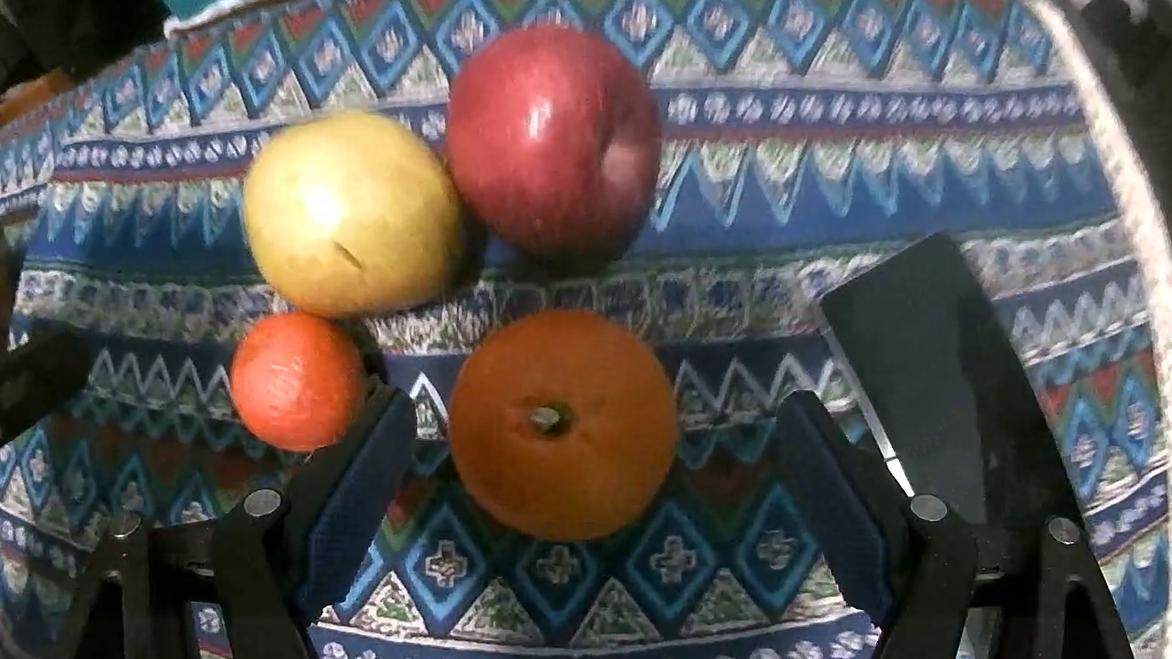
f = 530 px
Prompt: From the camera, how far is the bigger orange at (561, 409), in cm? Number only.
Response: 12

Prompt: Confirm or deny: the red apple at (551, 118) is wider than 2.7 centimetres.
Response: Yes.

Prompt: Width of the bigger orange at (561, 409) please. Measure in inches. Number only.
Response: 2

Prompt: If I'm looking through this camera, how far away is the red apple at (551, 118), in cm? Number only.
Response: 13

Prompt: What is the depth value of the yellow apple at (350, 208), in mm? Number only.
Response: 135

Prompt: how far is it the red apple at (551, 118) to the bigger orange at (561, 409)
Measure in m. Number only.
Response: 0.07

